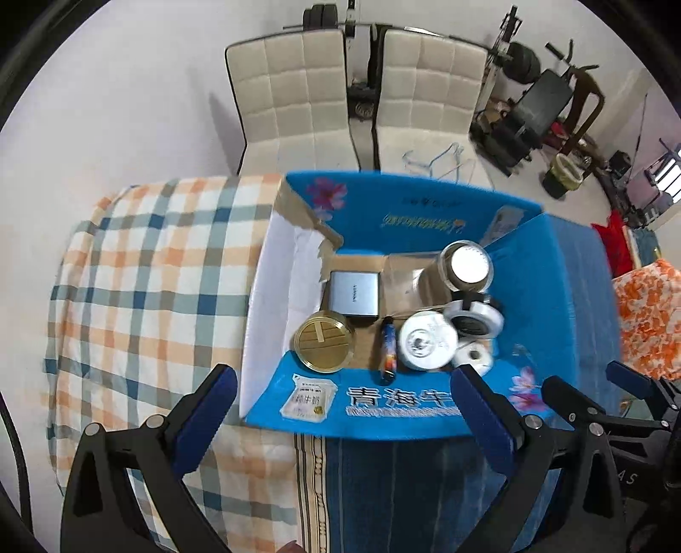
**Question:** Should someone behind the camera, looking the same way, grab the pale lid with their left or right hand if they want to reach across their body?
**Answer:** Left

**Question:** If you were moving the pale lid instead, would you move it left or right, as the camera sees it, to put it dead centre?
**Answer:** Left

